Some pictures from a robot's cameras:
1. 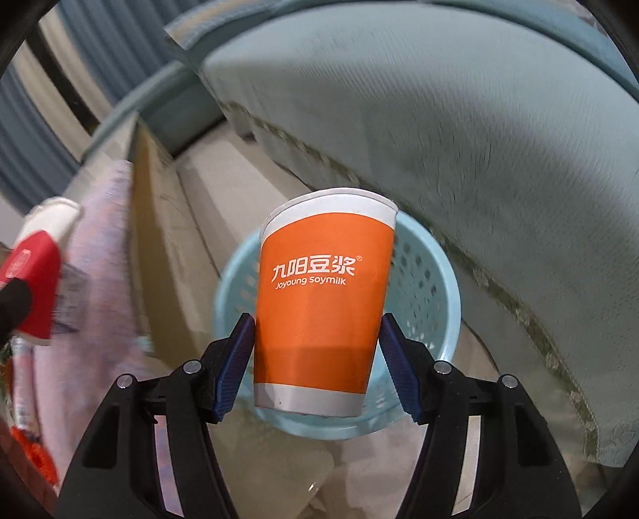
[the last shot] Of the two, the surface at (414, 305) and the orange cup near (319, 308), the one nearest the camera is the orange cup near (319, 308).
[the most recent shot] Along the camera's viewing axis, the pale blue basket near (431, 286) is 26 centimeters out.
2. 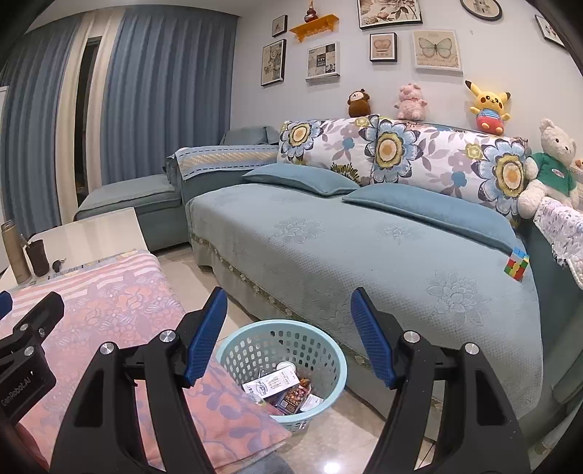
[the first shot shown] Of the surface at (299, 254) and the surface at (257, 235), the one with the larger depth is the surface at (257, 235).
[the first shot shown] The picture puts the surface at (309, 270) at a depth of 12 centimeters.
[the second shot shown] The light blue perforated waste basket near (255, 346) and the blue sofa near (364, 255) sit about 34 centimeters from each other.
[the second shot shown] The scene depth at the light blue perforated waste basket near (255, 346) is 51 centimeters.
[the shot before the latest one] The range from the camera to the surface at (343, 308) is 11 centimeters.
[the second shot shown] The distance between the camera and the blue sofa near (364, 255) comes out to 49 centimeters.
